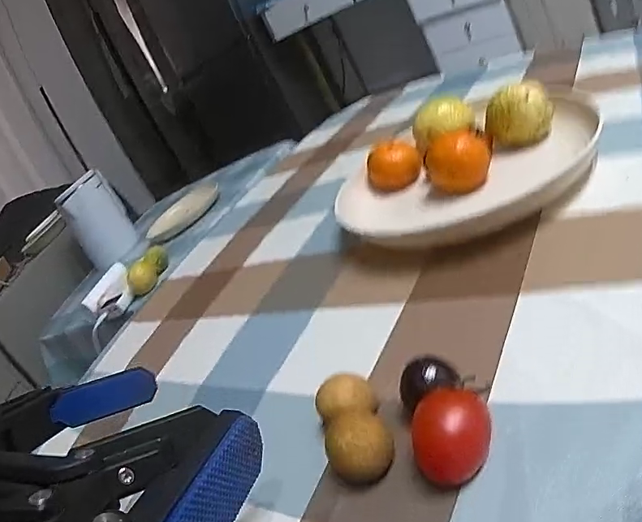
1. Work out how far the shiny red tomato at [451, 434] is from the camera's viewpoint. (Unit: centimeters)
15 cm
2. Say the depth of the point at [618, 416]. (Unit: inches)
6 in
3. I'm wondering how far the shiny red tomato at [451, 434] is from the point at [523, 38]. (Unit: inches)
73 in
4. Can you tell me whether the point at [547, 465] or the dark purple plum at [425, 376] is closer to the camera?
The point at [547, 465]
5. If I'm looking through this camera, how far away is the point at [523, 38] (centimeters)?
164 cm
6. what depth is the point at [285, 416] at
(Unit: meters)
0.25 m
